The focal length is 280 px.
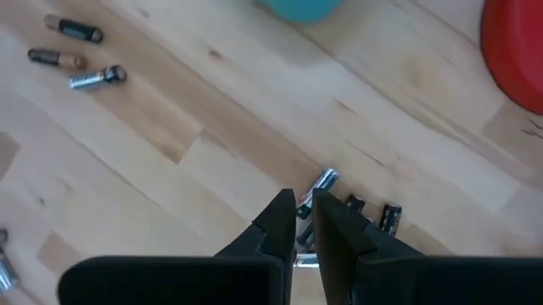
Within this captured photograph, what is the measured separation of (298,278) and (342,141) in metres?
0.127

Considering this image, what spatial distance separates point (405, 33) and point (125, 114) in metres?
0.253

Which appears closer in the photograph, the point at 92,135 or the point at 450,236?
the point at 450,236

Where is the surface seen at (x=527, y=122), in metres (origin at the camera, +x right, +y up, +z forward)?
(0.193, 0.025, 0.209)

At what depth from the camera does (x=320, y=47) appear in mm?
228

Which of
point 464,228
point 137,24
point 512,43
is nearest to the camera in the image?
point 512,43

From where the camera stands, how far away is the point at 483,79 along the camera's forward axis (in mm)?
212

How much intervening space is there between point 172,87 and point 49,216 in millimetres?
187

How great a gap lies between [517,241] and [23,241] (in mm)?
461

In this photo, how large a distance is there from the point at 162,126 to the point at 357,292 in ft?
0.771

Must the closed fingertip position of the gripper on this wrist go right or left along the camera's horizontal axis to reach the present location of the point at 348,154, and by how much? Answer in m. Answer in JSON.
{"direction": "right", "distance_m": 0.051}

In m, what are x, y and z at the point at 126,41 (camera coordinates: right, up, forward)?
(-0.136, 0.105, 0.253)

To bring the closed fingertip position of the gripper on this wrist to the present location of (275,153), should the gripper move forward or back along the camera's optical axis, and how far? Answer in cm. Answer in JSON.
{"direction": "forward", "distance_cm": 13.2}

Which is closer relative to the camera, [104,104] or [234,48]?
[234,48]

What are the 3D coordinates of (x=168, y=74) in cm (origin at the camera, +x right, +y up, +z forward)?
(-9.6, 7.3, 25.0)

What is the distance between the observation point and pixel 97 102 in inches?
10.32

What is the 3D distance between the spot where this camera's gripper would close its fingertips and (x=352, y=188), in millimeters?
136

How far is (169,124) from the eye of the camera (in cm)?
25.3

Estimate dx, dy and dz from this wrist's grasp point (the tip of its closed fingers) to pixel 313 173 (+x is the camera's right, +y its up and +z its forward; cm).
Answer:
(2.3, 0.3, 12.8)

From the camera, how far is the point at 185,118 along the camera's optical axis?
25.0cm

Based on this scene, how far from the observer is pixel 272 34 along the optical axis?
0.233 metres

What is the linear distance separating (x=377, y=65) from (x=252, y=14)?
0.369 feet

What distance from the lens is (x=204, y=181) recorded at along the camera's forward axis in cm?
25.2

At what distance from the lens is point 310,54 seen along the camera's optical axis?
230 millimetres

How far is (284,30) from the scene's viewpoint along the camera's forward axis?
23.1cm

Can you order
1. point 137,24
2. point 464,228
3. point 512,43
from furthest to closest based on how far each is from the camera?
point 137,24 → point 464,228 → point 512,43

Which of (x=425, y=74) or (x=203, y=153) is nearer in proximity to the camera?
(x=425, y=74)
